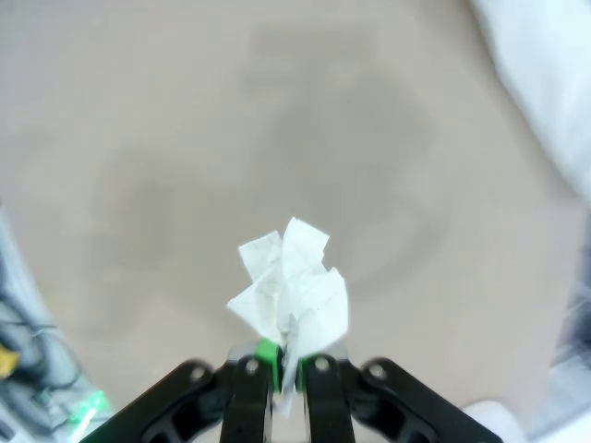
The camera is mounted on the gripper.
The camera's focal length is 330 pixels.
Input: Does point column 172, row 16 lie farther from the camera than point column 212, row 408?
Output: yes
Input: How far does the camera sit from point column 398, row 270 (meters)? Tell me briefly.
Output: About 0.276 metres from the camera.
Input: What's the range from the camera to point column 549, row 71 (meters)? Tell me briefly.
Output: Estimated at 0.168 metres.
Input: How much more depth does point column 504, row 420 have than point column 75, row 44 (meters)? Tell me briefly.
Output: About 0.114 metres further away.
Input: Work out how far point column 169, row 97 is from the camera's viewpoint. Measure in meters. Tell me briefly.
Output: That's 0.220 metres.
